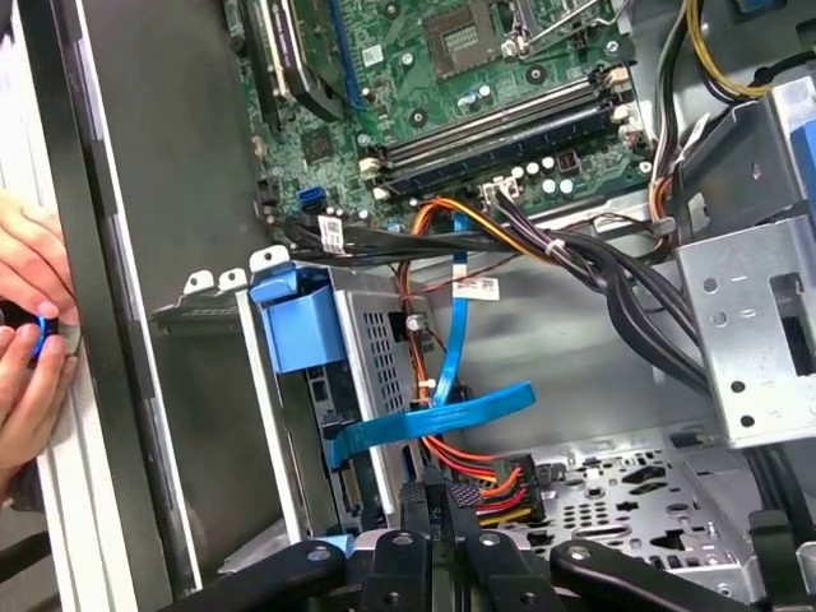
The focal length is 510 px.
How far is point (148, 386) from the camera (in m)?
0.20
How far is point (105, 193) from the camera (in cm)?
20.8
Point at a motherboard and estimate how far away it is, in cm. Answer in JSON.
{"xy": [386, 105], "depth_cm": 33.3}
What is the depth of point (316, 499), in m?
0.20
